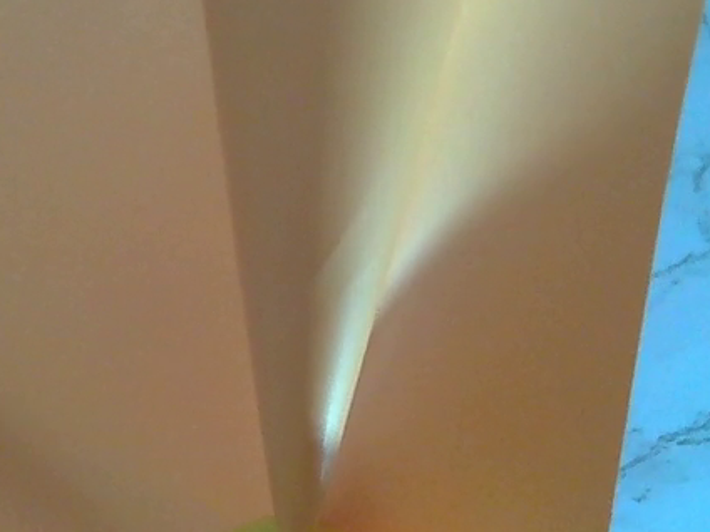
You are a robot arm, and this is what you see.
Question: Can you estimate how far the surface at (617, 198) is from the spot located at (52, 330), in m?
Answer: Straight line: 0.185 metres.

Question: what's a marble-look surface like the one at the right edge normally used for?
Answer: It's normally used as a countertop or tabletop to put things on.

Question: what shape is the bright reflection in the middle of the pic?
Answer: It's a long streak that narrows to a point toward the bottom.

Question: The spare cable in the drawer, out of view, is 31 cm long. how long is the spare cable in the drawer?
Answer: 31 cm

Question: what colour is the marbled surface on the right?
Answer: It's light blue with dark grey veins.

